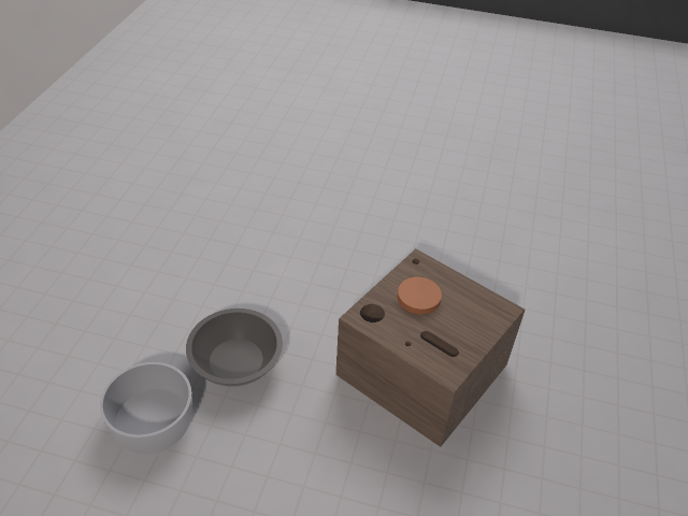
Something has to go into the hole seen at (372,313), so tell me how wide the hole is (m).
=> roughly 0.020 meters
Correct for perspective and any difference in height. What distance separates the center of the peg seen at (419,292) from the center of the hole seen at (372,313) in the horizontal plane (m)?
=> roughly 0.042 meters
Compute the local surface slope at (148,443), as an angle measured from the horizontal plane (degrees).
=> roughly 83°
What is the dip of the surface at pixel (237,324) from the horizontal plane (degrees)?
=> roughly 58°
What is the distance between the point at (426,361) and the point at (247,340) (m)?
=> roughly 0.176 meters
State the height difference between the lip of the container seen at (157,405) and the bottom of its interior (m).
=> roughly 0.029 meters
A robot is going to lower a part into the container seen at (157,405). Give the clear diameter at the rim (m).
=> roughly 0.064 meters
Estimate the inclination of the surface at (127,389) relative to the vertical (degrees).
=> roughly 10°
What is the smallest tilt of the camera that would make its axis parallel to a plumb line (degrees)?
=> roughly 46°
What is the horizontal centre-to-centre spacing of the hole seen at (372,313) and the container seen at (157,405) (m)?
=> roughly 0.182 meters
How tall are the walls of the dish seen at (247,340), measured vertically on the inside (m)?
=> roughly 0.021 meters
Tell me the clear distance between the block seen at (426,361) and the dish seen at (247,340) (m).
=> roughly 0.046 meters
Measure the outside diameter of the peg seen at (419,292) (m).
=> roughly 0.035 meters
